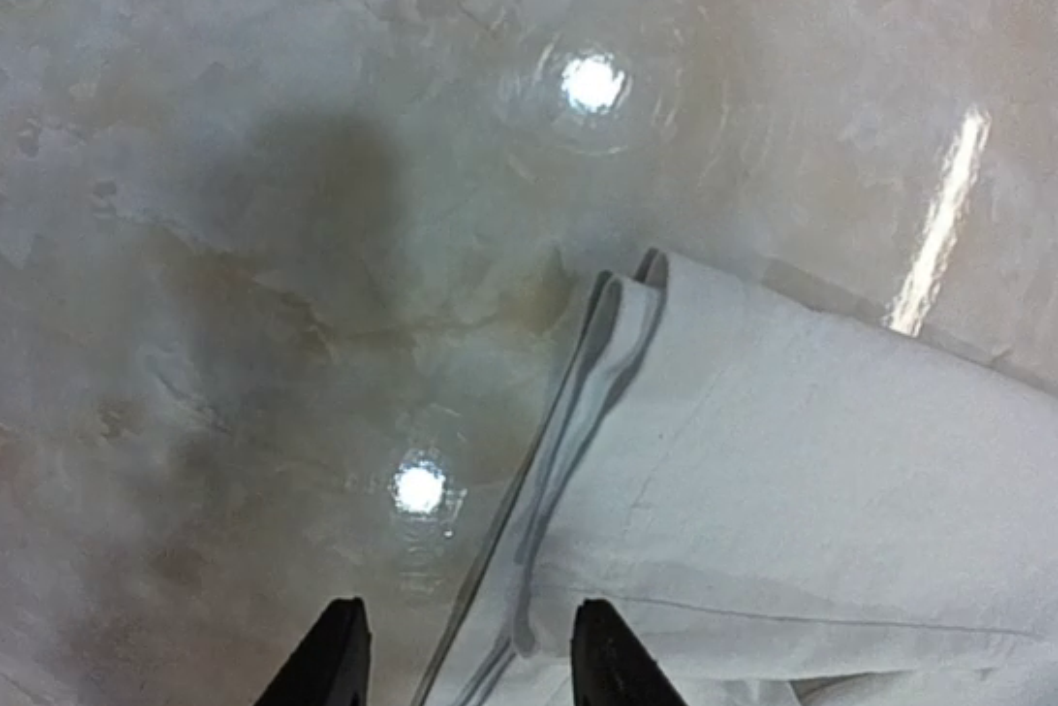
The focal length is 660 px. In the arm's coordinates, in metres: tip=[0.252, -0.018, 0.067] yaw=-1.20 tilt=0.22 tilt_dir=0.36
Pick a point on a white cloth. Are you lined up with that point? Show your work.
White cloth: pixel (832, 518)
Spot straight below the gripper: (469, 452)
Error right in the picture ≈ 0.103 m
Error up in the picture ≈ -0.025 m
Picture right, in the arm's axes = (cos(yaw), sin(yaw)) = (cos(-1.20), sin(-1.20)) = (0.362, -0.932)
Picture up, in the arm's axes = (-sin(yaw), cos(yaw)) = (0.932, 0.362)
Move = error right × picture right + error up × picture up = 0.103 × (0.362, -0.932) + (-0.025) × (0.932, 0.362) = (0.014, -0.105) m
Goal = tip + move = (0.252, -0.018) + (0.014, -0.105) = (0.266, -0.123) m
Distance to move = √(0.014² + (-0.105)²) = 0.106 m
Lined up (within 0.02 m)? 0.106 ≥ 0.02, so no
